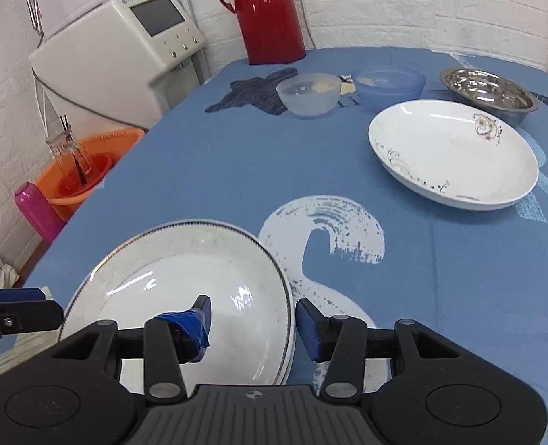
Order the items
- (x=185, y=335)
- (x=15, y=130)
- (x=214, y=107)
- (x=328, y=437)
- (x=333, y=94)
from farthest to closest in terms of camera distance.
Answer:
(x=15, y=130) → (x=214, y=107) → (x=333, y=94) → (x=185, y=335) → (x=328, y=437)

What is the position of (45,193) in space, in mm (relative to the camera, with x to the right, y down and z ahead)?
(-630, -84, 654)

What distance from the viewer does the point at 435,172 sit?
0.853 ft

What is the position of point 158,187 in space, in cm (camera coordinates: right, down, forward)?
(-14.0, -4.3, 34.5)

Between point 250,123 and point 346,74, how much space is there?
9.16 inches

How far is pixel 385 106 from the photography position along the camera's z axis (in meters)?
0.346

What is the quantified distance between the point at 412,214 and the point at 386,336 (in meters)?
0.176

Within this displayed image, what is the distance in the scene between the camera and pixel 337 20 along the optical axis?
607 millimetres

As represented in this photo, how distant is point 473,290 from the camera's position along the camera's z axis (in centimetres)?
17.7

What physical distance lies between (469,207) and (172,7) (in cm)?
78.8

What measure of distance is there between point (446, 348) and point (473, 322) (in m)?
0.127

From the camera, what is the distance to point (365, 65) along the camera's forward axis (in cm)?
52.3

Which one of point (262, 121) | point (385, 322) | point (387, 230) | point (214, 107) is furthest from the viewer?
point (214, 107)

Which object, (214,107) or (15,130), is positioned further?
(15,130)

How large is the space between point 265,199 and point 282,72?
0.398 meters

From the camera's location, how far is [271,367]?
13.6 centimetres

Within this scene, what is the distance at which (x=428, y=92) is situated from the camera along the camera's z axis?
0.396m

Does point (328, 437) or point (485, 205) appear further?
point (485, 205)

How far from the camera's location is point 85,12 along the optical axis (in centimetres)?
48.1

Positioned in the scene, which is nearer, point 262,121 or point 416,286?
point 416,286

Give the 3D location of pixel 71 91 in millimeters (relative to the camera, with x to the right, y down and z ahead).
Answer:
(-554, -373, 638)

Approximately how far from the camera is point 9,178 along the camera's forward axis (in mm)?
641

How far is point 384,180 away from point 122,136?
2.295 feet
